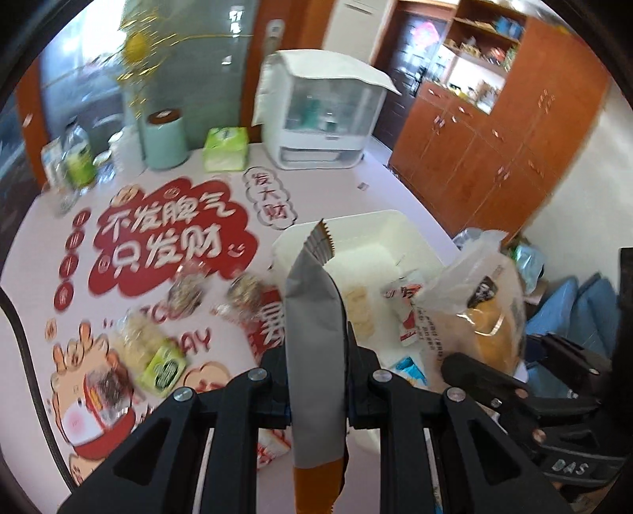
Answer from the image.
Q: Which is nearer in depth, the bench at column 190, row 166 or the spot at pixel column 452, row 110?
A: bench at column 190, row 166
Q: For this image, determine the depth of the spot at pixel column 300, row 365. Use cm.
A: 7.2
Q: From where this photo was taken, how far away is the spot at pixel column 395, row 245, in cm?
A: 42.8
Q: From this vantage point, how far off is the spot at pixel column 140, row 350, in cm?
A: 22.2
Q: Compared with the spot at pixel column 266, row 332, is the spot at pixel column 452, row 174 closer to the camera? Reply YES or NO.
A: NO
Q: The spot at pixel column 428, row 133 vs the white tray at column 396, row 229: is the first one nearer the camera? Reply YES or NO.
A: NO
